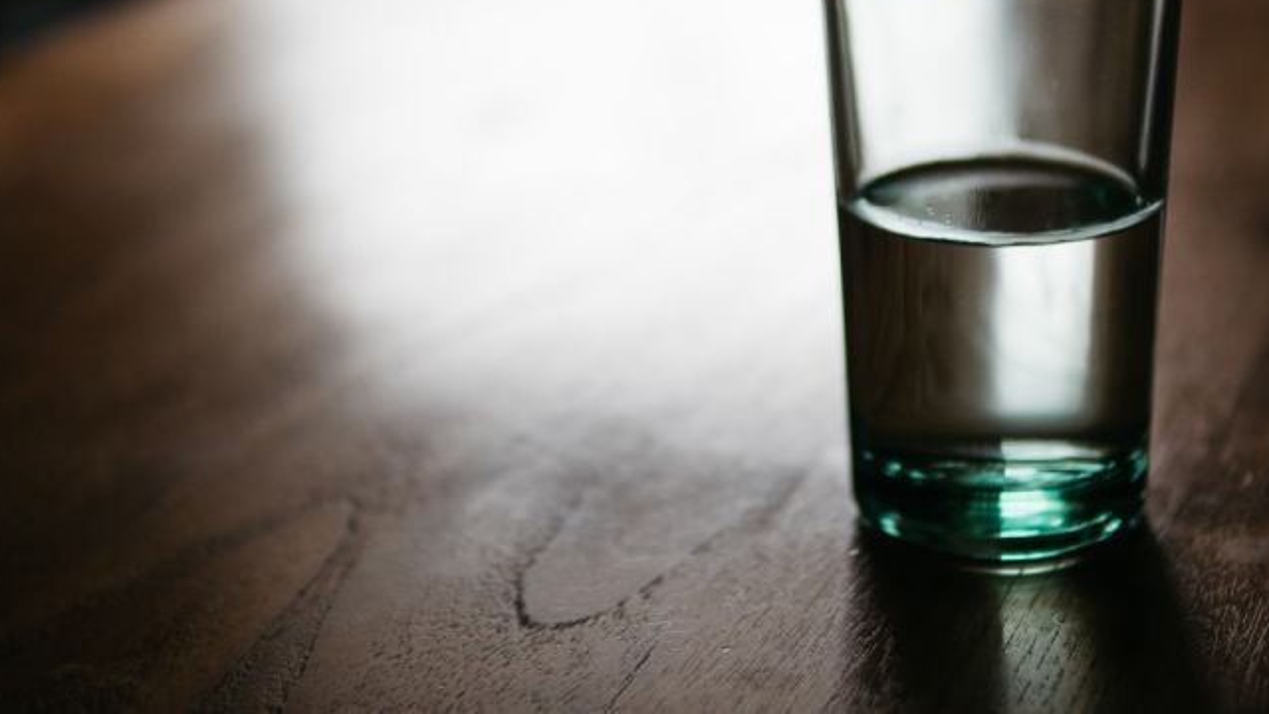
Q1. Estimate how far from the lens the drinking glass is. Measure in cm. Roughly is fine. Don't use digits.
A1. fifty-four centimetres

Q2. Tell which is farther away: the spot at pixel x=102, y=447 or the spot at pixel x=1097, y=439.
A2. the spot at pixel x=102, y=447

Q3. Straight-line distance, the glass base near x=1002, y=502 to the drinking glass near x=1000, y=215? Measure in cm. Roughly is fine. Don't use digits.
A3. six centimetres

Q4. Does the gap between the lens and the glass base exceed 30 centimetres? True or false?
A4. true

